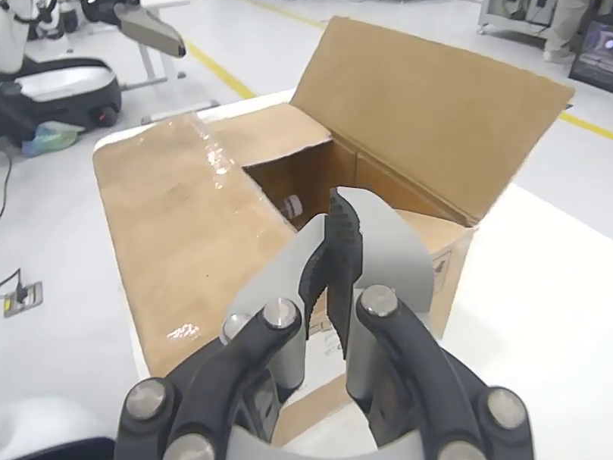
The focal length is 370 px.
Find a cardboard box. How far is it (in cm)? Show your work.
Pixel: (423, 123)
Edge pixels: (107, 216), (526, 156)
Size in pixels = √((526 - 107)² + (216 - 156)²) = 423 px
Actual size ≈ 33.7 cm
Depth = focal length · actual size / size in pixels = 370 · 33.7 / 423 = 29.5 cm
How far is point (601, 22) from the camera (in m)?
2.327
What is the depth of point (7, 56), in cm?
173.0
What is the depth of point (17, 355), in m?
1.026
